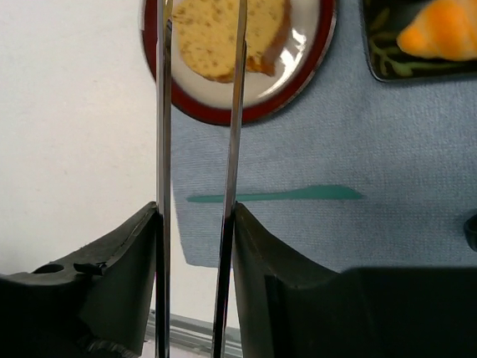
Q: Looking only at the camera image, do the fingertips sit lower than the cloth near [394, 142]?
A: Yes.
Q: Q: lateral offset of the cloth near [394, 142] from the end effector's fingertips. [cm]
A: Roughly 16.6 cm to the right for the cloth near [394, 142].
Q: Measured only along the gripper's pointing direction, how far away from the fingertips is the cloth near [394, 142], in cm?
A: The cloth near [394, 142] is 11.8 cm ahead.
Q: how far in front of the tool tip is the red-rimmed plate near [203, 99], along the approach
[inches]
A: 7.9 in more.
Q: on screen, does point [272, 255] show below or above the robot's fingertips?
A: Point [272, 255] appears below the robot's fingertips in the image.
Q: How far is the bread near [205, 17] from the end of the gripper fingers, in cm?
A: Something like 22.3 cm.
